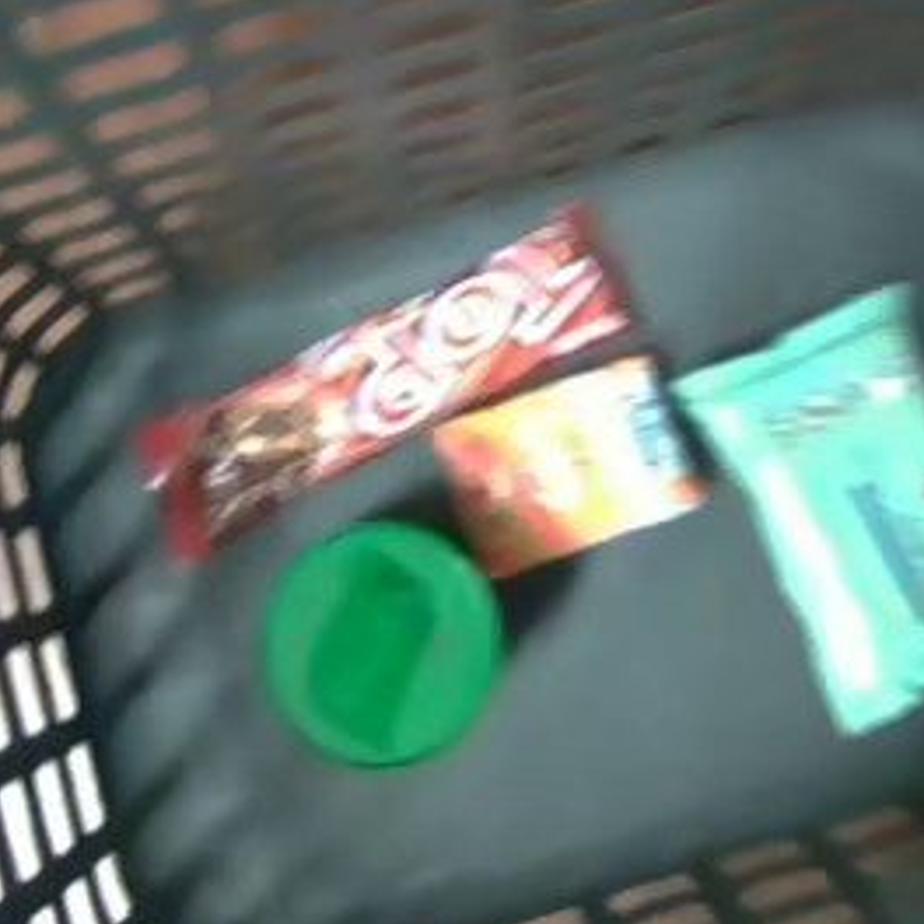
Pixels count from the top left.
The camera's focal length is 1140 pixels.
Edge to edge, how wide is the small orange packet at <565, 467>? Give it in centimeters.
My estimate is 7.1 cm.
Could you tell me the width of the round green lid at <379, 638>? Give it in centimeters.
Around 6.5 cm across.
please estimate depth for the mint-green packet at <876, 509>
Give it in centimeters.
Close to 36.8 cm.
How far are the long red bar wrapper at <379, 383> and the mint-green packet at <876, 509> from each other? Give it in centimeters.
Just about 16.7 cm.
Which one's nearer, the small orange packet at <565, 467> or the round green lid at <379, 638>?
Closer: the round green lid
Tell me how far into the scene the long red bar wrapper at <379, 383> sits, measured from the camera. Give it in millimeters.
The long red bar wrapper at <379, 383> sits about 381 mm away.
